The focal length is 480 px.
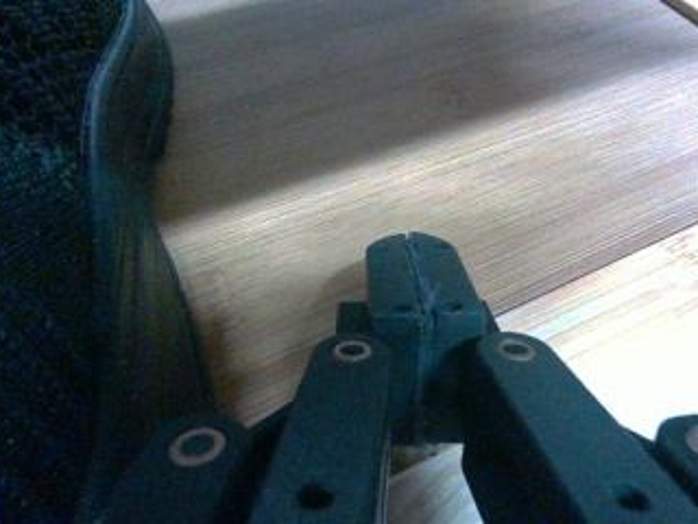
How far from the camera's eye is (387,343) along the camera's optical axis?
77mm

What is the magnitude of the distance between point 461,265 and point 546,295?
0.135 feet

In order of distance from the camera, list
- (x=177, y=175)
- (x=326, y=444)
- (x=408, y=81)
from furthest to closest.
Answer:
(x=408, y=81), (x=177, y=175), (x=326, y=444)

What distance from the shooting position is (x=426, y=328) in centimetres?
7.6

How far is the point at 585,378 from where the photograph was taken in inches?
4.21

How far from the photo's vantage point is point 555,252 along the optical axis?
12.4cm

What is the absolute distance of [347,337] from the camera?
76 millimetres

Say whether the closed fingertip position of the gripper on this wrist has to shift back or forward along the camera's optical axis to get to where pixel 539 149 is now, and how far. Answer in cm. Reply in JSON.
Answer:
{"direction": "forward", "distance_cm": 3.0}

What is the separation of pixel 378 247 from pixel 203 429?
49 millimetres

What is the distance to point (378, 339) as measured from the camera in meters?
0.074

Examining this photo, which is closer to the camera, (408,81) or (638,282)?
(638,282)

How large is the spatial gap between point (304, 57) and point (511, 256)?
10.2 centimetres

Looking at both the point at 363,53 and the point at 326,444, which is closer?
the point at 326,444

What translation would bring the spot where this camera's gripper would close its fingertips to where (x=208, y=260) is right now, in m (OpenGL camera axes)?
(-0.049, 0.008, -0.010)

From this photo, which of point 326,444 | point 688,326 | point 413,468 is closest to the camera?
point 326,444

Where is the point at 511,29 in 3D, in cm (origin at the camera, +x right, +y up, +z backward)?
(6.2, 8.8, -17.6)

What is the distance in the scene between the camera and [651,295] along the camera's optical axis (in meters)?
0.117

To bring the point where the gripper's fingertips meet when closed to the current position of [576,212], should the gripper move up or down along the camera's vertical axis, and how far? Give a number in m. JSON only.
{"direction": "up", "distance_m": 0.021}

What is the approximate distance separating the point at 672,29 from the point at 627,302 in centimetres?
12.8

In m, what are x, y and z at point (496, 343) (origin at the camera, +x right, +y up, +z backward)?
(0.023, -0.013, -0.073)

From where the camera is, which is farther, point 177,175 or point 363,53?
point 363,53

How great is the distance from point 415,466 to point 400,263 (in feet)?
0.127

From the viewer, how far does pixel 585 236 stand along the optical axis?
0.415 ft

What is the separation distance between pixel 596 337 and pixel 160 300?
0.098 metres

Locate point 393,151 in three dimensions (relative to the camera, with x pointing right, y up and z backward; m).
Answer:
(0.014, 0.033, -0.143)

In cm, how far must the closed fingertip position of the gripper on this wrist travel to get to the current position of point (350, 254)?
1.9

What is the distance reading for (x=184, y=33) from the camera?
175 millimetres
